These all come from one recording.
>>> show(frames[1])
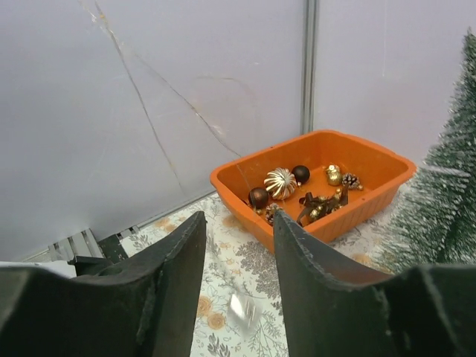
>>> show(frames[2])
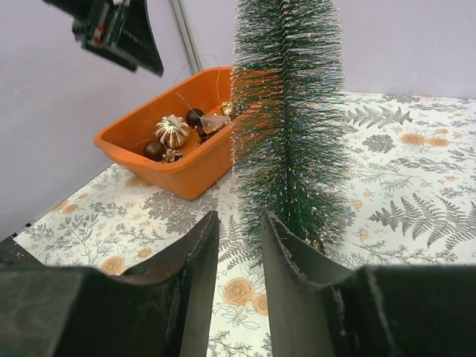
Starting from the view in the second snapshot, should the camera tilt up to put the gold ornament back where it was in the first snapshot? Yes
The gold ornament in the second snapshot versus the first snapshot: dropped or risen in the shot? Risen
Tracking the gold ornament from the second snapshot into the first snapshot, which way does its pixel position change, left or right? Right
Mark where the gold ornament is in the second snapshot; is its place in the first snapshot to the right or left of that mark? Right
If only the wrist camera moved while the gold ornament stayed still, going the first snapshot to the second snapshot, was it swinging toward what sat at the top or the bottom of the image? The bottom
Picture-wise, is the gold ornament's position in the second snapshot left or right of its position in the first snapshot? Left
